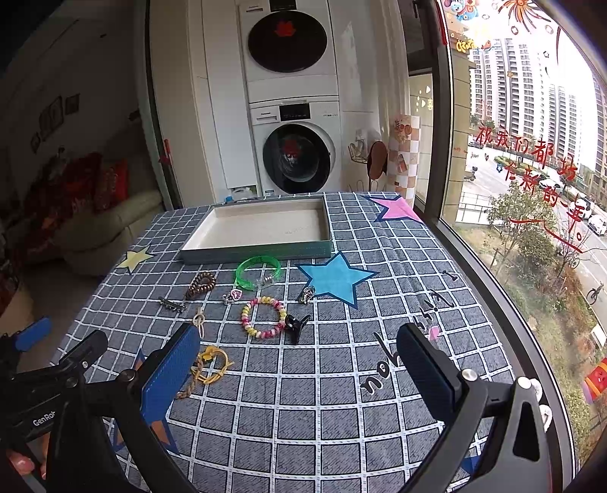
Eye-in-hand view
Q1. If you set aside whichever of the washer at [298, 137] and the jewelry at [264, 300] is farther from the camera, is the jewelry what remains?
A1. Yes.

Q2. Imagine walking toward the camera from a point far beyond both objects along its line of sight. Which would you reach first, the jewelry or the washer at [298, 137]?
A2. The washer.

